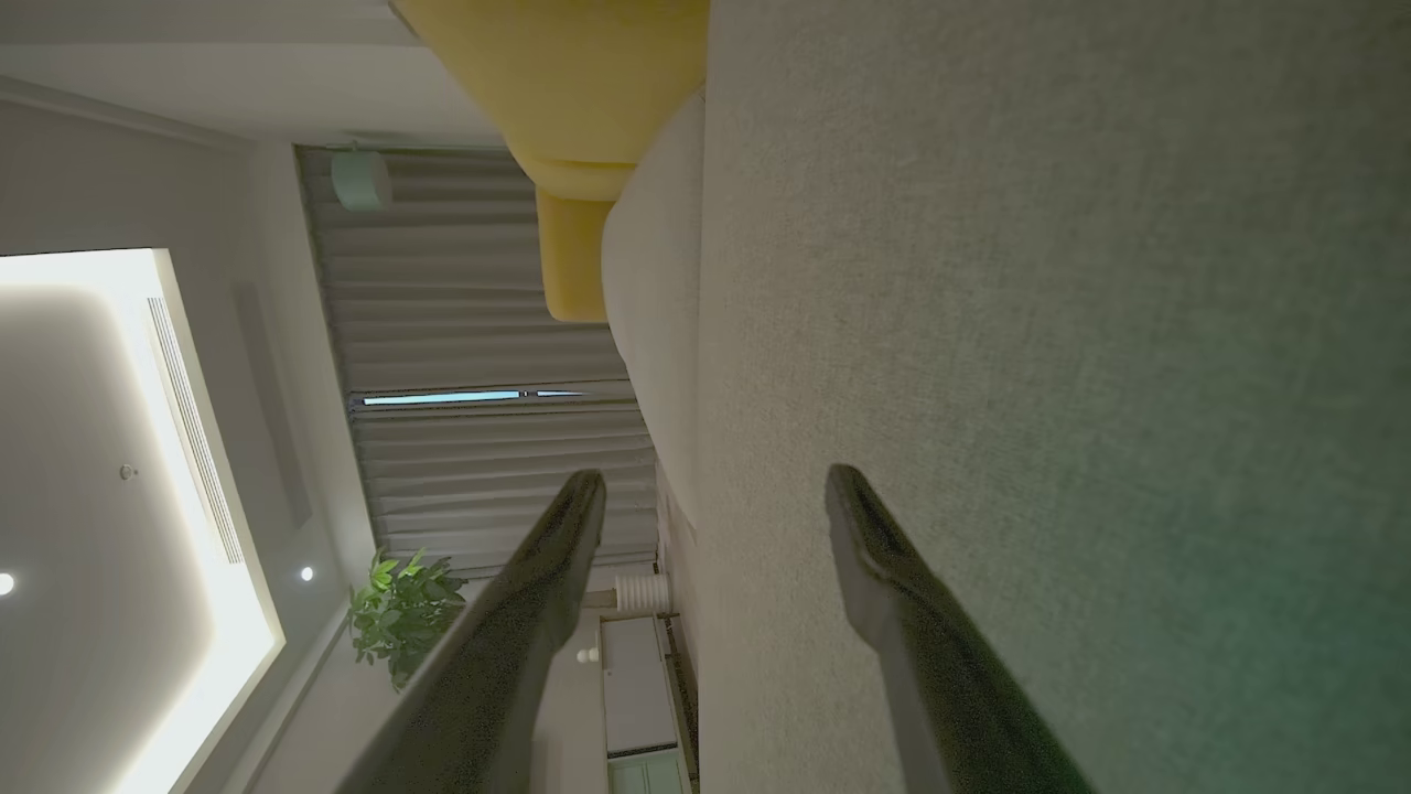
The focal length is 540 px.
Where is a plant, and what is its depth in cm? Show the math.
Location: (404, 610)
Opposite edges: (359, 662), (431, 565)
Apparent size = sqrt((431 - 359)**2 + (662 - 565)**2) = 121 px
True size ~ 70.7 cm
Depth = focal length * true size / apparent size = 540 * 70.7 / 121 = 315.5 cm
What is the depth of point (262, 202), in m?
3.08
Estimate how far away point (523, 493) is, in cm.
402.9
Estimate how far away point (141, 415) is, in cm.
234.1
